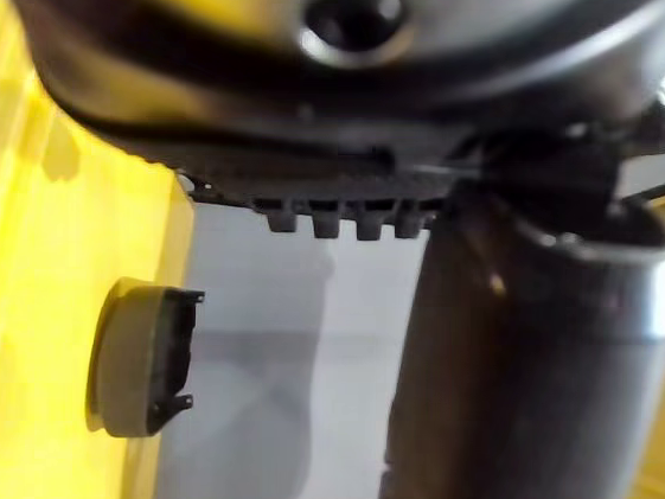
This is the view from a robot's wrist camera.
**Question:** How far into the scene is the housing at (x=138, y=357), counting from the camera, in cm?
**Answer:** 29.9 centimeters

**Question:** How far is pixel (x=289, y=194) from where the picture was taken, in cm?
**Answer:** 7.2 centimeters

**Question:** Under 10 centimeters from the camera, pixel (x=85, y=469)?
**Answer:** nope

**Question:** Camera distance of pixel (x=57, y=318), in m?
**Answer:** 0.232 meters

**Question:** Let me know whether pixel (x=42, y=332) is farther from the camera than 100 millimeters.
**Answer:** yep

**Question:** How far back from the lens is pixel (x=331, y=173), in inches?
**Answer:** 2.4 inches

